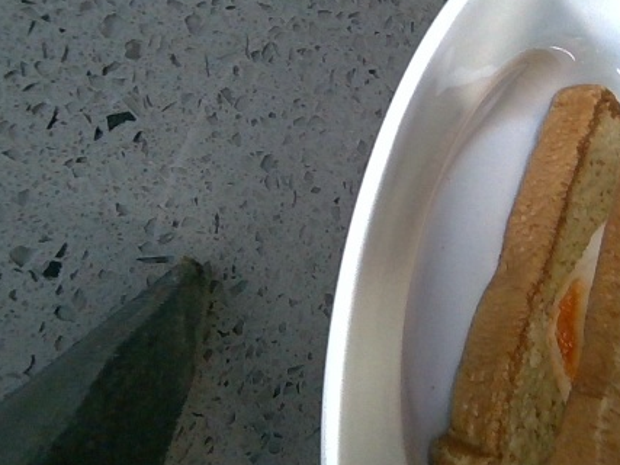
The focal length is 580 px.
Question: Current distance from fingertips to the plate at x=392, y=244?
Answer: Distance is 0.010 meters.

